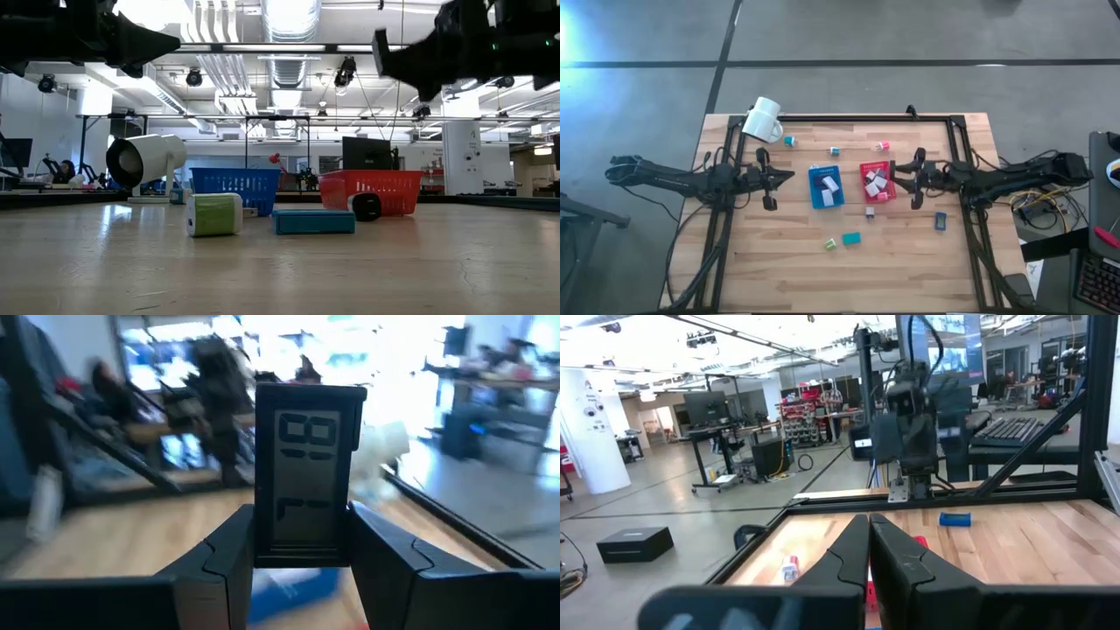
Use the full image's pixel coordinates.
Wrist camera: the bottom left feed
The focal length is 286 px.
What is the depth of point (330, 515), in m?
0.100
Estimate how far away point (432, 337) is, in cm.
357.0
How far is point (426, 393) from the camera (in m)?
3.751
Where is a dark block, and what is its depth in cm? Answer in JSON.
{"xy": [305, 481], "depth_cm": 9.7}
